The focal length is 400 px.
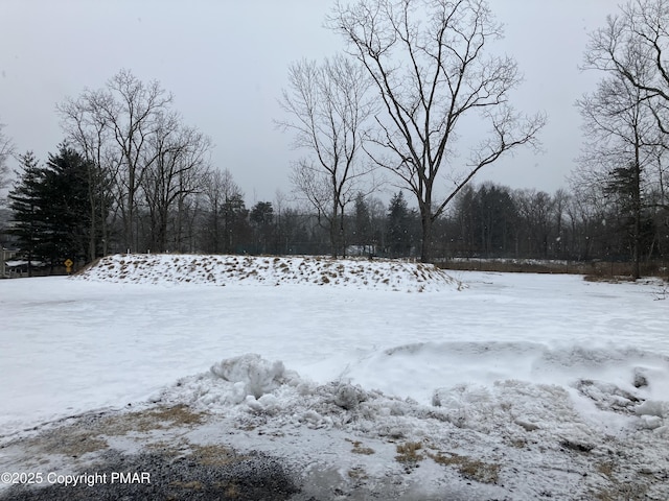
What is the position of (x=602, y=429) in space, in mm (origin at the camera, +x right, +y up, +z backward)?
(2338, -1563, -3514)

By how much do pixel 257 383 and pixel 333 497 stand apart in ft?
6.62

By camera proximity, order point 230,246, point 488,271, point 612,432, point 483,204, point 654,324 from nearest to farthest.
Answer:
point 612,432 < point 654,324 < point 488,271 < point 230,246 < point 483,204

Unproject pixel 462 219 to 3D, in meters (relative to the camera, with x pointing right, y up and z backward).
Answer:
(21.27, 5.12, -66.94)

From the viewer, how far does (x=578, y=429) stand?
3.48 metres

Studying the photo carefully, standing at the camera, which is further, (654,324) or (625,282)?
(625,282)

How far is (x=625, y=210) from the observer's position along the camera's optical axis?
25.5 m

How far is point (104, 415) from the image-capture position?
3.75m

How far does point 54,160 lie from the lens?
119ft

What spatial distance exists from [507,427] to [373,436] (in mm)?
1197

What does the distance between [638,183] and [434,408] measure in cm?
2739

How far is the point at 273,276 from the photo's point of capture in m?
15.1

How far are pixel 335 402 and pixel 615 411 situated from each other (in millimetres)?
2649

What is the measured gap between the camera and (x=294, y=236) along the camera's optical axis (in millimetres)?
59000

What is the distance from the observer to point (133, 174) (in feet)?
95.2

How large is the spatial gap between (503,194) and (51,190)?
6246 centimetres

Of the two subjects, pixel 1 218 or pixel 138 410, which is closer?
pixel 138 410

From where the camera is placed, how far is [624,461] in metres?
2.98

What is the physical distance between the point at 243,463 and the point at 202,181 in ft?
119

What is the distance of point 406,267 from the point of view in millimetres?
14531

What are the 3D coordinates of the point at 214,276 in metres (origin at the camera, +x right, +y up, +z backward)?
(-4.62, -0.99, -15.56)

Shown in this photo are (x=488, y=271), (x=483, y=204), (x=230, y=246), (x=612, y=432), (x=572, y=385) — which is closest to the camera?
(x=612, y=432)

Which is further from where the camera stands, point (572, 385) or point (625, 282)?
point (625, 282)
